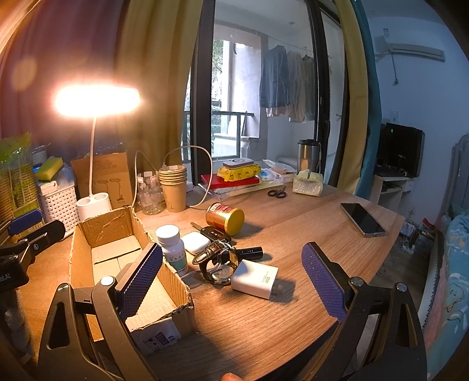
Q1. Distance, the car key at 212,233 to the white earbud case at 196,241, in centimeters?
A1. 4.4 centimeters

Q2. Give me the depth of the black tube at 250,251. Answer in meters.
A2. 0.289 meters

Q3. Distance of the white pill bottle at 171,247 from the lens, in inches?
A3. 9.2 inches

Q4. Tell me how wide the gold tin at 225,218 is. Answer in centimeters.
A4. 5.3 centimeters

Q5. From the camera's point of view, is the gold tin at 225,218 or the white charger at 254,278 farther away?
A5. the gold tin

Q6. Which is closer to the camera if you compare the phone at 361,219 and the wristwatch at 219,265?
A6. the wristwatch

